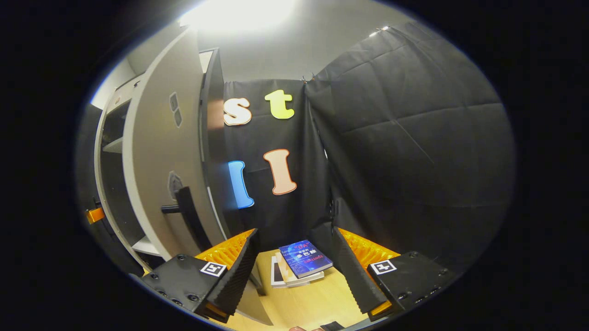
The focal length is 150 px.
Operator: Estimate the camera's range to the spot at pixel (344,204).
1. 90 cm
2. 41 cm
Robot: 1. 90 cm
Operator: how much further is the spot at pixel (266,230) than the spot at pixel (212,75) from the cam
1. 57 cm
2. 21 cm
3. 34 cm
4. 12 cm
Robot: 1. 57 cm
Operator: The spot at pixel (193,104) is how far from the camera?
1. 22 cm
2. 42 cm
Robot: 1. 22 cm
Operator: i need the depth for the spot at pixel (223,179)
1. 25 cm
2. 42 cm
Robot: 2. 42 cm
